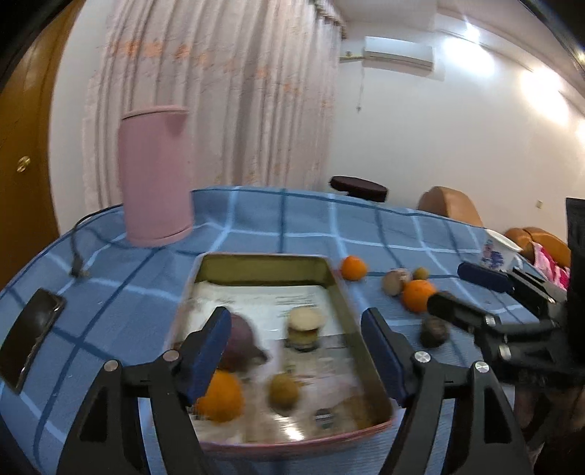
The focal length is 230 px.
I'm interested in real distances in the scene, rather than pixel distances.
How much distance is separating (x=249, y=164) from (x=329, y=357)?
1.405 meters

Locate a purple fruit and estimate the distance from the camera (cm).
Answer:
(240, 343), 15.9 cm

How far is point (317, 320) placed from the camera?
192 millimetres

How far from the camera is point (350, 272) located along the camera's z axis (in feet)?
0.987

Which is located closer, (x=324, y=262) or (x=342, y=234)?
(x=324, y=262)

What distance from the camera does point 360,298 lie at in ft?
0.909

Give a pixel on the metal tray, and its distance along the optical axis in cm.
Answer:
(340, 292), 22.1 cm

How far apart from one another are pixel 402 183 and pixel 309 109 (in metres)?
1.338

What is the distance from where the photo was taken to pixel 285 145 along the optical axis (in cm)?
172.2

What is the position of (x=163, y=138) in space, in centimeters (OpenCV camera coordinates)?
(-19.6, -17.0, 26.3)

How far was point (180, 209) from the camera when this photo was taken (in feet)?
1.134

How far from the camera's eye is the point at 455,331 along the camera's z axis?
22.8 centimetres

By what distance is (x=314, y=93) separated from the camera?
1825mm

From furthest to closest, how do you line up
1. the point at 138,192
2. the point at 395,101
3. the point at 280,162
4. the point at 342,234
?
the point at 395,101 → the point at 280,162 → the point at 342,234 → the point at 138,192

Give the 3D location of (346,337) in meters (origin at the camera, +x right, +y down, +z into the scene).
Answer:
(0.052, 0.086, 0.210)

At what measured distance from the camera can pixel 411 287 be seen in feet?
0.860

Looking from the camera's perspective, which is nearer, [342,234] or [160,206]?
[160,206]

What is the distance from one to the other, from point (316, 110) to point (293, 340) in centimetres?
234.3

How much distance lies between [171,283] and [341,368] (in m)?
0.219
